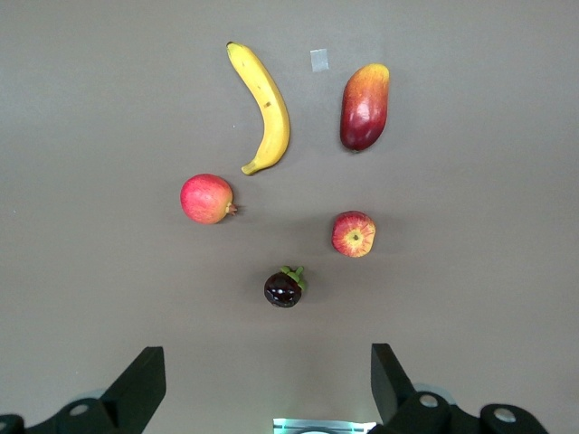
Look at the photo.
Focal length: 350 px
Operator: If a flashlight at the banana were aimed straight at the apple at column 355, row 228, which way across the photo would its beam point, right or left?
Robot: right
Operator: Seen from the camera, does reaching the banana from its left put the hand between the apple and the banana?
Robot: no
Operator: In a mirror-image copy of this photo, is the red-yellow oval fruit at column 365, row 101 to the left or right of the pinkish-red round fruit at column 205, row 193?
Robot: left
